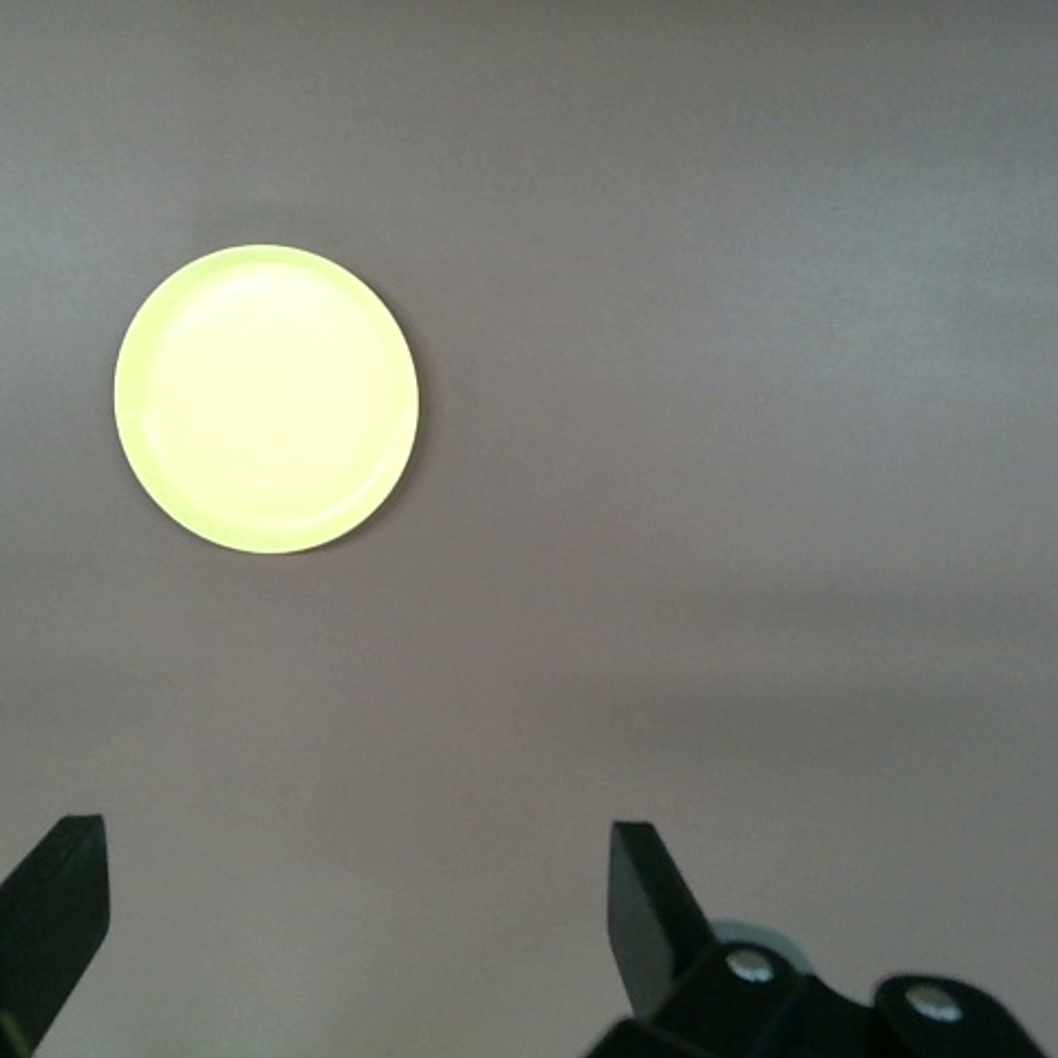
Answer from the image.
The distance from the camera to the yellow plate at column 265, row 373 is 525 millimeters.
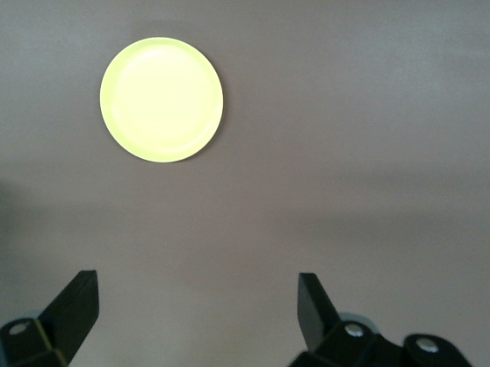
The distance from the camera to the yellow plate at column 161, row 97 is 518 millimeters.
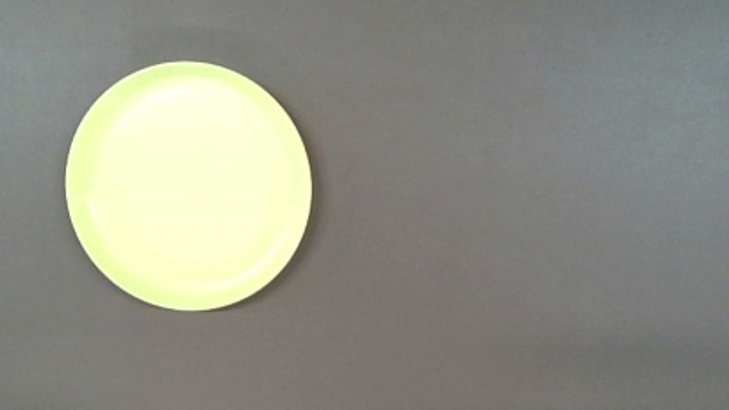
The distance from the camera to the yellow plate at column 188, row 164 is 525 millimeters.
